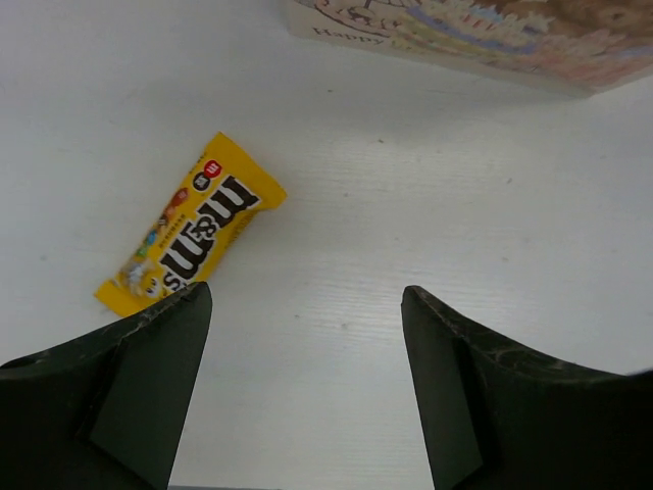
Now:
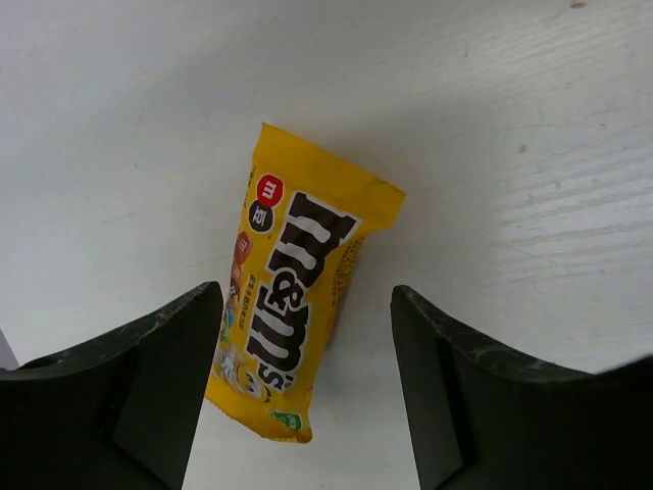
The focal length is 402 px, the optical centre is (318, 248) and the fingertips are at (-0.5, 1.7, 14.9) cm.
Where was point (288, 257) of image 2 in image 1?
[211, 208]
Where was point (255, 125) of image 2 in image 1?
[212, 130]
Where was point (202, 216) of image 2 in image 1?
[154, 170]
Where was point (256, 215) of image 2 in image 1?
[198, 180]
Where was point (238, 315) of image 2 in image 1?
[161, 238]
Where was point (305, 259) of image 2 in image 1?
[223, 212]
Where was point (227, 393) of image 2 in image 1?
[121, 296]
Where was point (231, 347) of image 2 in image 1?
[144, 260]
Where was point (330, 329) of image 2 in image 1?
[220, 259]
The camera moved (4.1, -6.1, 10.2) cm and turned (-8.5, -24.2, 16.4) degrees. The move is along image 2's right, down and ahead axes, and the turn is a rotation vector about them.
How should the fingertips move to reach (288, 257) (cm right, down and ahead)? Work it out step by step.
In image 1: (211, 208)
Lens distortion: small
Without the rotation = (211, 208) rotated by (8.5, 24.2, -16.4) degrees = (366, 156)
Shift in y = 156 - 257 = -101 px
Pixels from centre = 156 - 248 = -92 px
Depth = (focal length × move down - pixels from centre × move ahead) / shift = (402 × (-6.1) - (-92) × 10.2) / (-101) = (-2452.2 - (-938.4)) / (-101) = -1513.8 / (-101) = 15.0 cm
Right of the camera = (x - centre x) × depth / focal length = (288 - 318) × 15.0 / 402 = -1.1 cm
Down from the camera = (y - centre y) × depth / focal length = (257 - 248) × 15.0 / 402 = 0.3 cm
Offset = (right, down, depth) - fingertips = (-1.1, 0.3, 15.0) - (-0.5, 1.7, 14.9) = (-0.6, -1.4, 0.1) cm
Between the fingers? maybe
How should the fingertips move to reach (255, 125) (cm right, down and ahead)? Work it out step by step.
In image 1: (212, 130)
Lens distortion: small
Without the rotation = (212, 130) rotated by (8.5, 24.2, -16.4) degrees = (344, 79)
Shift in x = 344 - 255 = 89 px
Pixels from centre = 344 - 318 = 26 px
Depth = (focal length × move right - pixels from centre × move ahead) / shift = (402 × 4.1 - 26 × 10.2) / 89 = (1648.2 - 265.2) / 89 = 1383 / 89 = 15.5 cm
Right of the camera = (x - centre x) × depth / focal length = (255 - 318) × 15.5 / 402 = -2.4 cm
Down from the camera = (y - centre y) × depth / focal length = (125 - 248) × 15.5 / 402 = -4.7 cm
Offset = (right, down, depth) - fingertips = (-2.4, -4.7, 15.5) - (-0.5, 1.7, 14.9) = (-1.9, -6.4, 0.6) cm
Between the fingers? no
